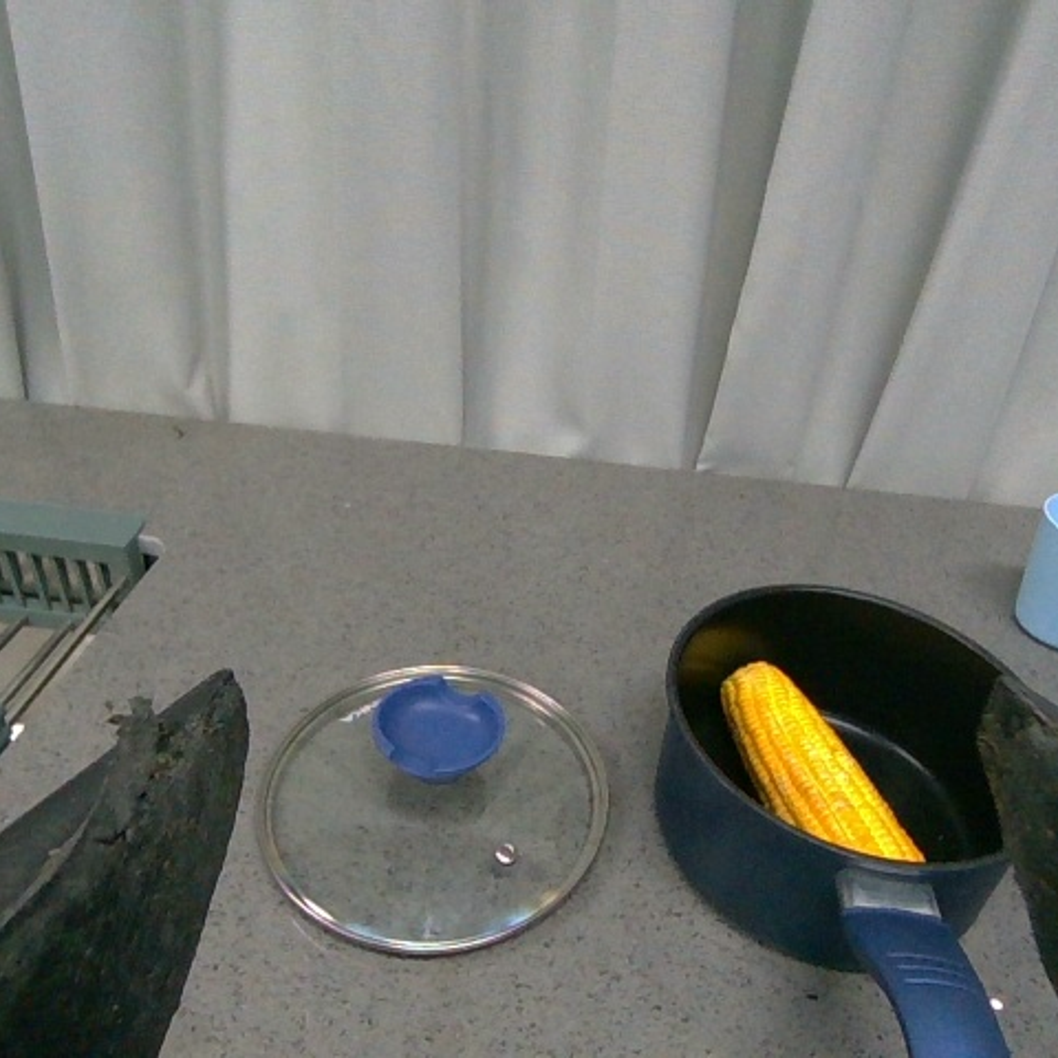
If the pot near (895, 682) must end up exactly halfway across the photo, which way does it travel, left or right?
=> left
I want a half-size crop that excludes the corn near (803, 770). Which half do I discard, right or left?
=> right
